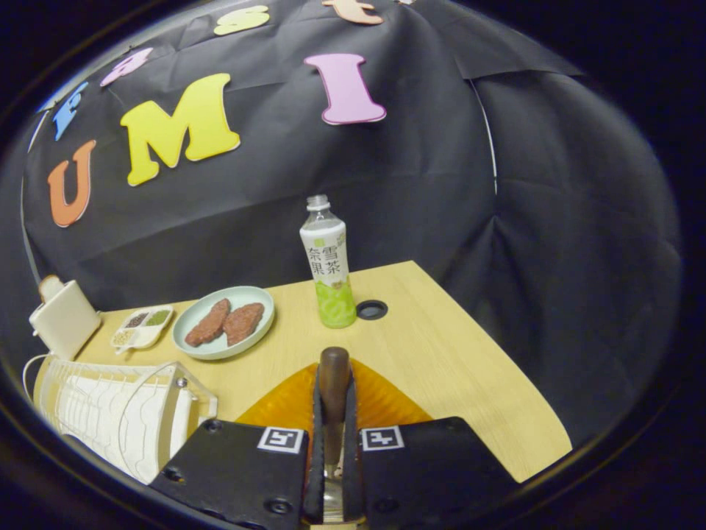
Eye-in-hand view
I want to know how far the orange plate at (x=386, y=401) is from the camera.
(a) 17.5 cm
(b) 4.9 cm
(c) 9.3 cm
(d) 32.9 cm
c
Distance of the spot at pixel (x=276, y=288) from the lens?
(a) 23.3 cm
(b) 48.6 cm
b
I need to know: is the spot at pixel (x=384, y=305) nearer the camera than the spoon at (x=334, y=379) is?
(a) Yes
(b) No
b
